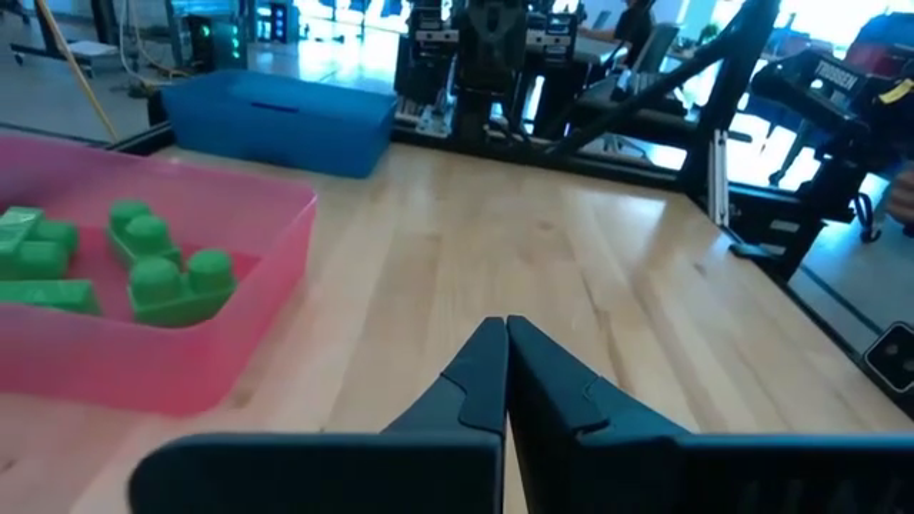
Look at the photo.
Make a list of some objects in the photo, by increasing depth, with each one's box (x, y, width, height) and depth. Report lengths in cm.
green toy block: [0, 280, 100, 36], 26.8 cm
green toy block: [129, 250, 108, 77], 29.2 cm
green toy block: [107, 200, 74, 68], 32.5 cm
pink plastic bin: [0, 137, 316, 278], 38.1 cm
blue plastic bin: [163, 70, 233, 108], 53.2 cm
black computer tower: [187, 16, 60, 57], 423.7 cm

